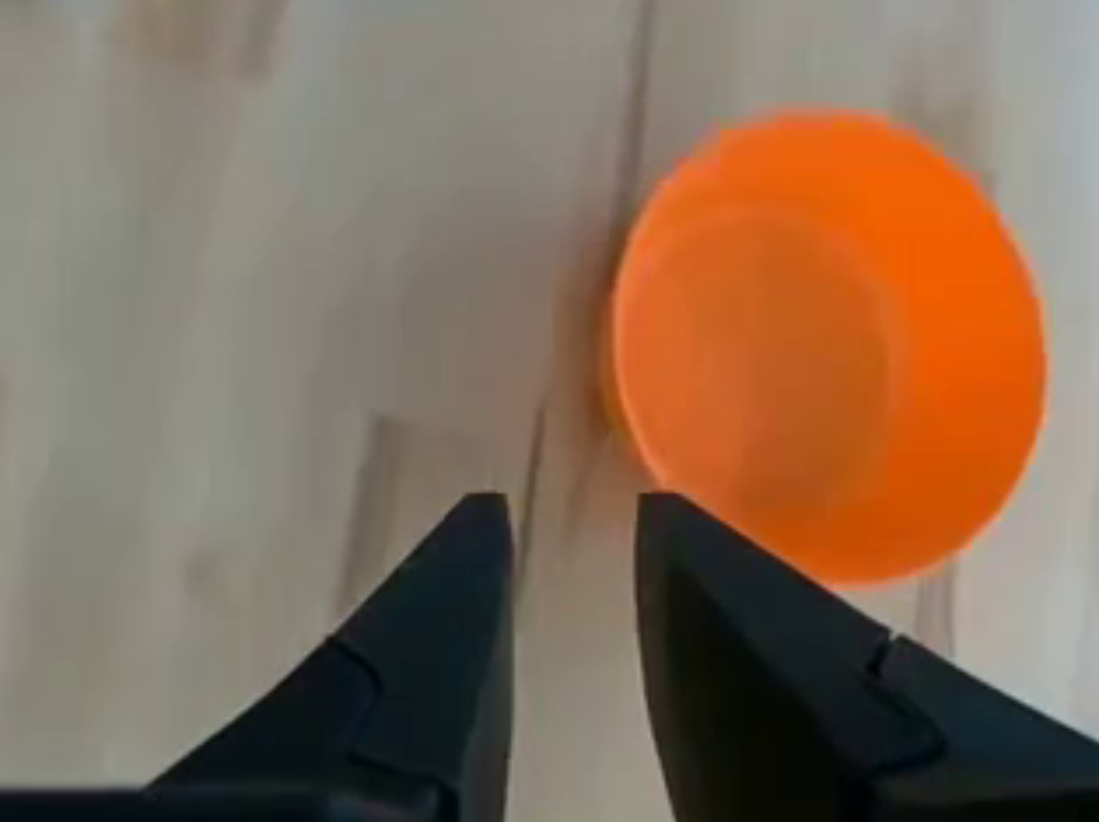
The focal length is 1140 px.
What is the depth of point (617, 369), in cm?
28.9
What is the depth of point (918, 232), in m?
0.310
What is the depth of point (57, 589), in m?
0.272
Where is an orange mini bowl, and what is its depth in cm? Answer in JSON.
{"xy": [827, 365], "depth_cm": 32.7}
